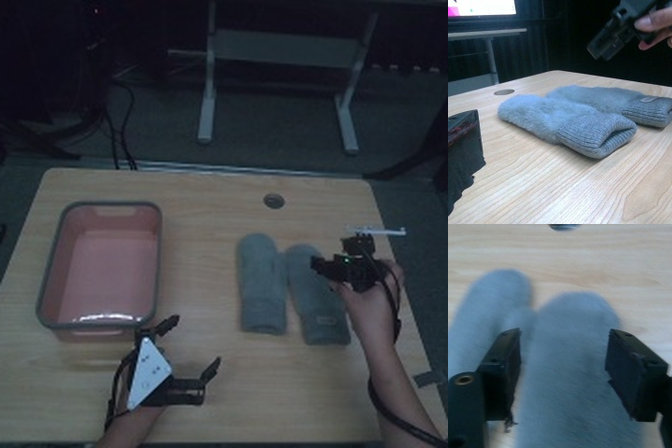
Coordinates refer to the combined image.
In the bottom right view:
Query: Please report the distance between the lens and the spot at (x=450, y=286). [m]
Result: Approximately 0.27 m
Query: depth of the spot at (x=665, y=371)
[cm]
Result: Approximately 7 cm
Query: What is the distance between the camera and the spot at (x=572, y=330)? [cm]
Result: Approximately 19 cm
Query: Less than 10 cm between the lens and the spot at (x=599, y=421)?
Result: No
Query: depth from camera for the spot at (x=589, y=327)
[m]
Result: Approximately 0.19 m
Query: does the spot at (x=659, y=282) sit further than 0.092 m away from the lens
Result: Yes
